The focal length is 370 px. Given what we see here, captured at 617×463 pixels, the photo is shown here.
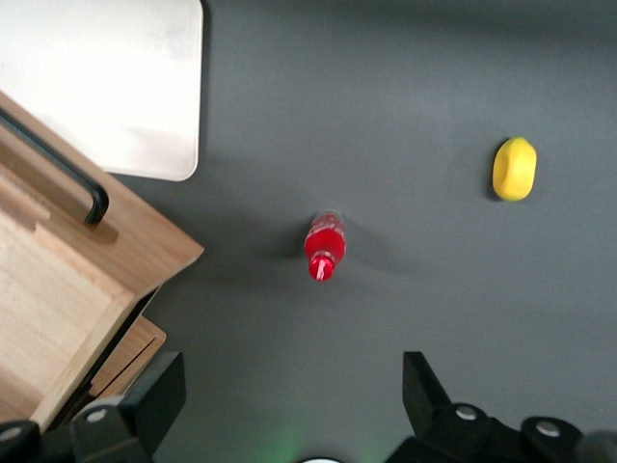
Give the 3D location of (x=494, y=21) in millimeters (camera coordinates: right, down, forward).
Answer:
(243, -282, 493)

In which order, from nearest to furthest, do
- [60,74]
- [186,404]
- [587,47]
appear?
[587,47], [60,74], [186,404]

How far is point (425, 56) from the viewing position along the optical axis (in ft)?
1.676

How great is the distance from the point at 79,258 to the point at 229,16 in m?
0.403

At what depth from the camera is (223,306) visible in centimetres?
63.7

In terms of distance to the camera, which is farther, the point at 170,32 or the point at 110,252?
the point at 170,32

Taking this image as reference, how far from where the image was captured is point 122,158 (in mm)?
580

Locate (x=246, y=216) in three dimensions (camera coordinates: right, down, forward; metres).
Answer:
(-0.106, -0.024, 0.592)

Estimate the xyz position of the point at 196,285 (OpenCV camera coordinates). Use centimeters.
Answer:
(-19.9, 9.2, 63.1)

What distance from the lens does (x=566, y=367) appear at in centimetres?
61.7

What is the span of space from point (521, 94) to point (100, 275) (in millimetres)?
556

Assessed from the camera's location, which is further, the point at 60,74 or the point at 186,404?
the point at 186,404

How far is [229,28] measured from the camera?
520 mm

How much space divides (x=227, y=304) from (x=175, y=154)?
25.9 cm

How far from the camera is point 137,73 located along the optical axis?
0.545 metres

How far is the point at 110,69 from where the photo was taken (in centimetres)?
54.6

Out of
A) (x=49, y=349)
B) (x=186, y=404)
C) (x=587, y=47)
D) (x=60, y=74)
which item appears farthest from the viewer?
(x=186, y=404)

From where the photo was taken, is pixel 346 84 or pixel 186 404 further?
pixel 186 404

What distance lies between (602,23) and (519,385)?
1.830 ft

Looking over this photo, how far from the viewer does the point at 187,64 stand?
536 mm

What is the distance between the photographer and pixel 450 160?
0.544m

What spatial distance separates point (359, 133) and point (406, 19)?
16.2 centimetres

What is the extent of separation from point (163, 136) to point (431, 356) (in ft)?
1.851
